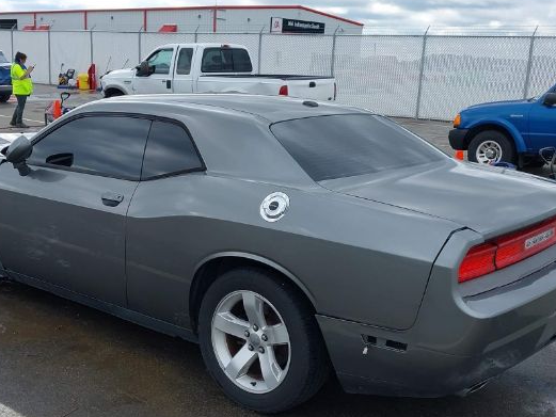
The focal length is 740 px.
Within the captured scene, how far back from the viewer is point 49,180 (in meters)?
4.70

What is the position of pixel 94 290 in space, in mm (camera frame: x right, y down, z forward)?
(-1120, 501, 4450)

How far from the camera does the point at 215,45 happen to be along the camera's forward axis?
52.2 feet

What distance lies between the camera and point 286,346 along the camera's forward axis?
3.64 m

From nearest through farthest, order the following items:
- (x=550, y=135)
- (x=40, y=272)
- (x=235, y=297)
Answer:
1. (x=235, y=297)
2. (x=40, y=272)
3. (x=550, y=135)

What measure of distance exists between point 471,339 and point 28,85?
15719mm

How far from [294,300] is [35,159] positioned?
7.69ft

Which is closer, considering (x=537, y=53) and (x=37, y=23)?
(x=537, y=53)

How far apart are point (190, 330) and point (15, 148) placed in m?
1.76

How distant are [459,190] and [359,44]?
19.7m

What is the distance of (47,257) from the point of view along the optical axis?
469 cm

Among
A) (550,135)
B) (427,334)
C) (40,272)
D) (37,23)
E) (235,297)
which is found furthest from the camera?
(37,23)

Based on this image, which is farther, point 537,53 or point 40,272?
point 537,53

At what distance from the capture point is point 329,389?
414cm

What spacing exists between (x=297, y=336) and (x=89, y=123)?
211cm

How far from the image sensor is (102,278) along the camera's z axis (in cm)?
435

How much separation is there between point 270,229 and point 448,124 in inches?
727

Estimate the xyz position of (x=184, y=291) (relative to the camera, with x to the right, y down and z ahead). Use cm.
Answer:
(-51, 45, 394)

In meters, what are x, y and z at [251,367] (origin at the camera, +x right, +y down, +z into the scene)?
(-0.14, 0.83, 3.85)

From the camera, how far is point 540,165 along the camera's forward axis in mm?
12409

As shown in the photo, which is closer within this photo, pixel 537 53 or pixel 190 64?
pixel 190 64

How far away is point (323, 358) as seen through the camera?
352cm

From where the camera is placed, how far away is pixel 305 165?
3.83m
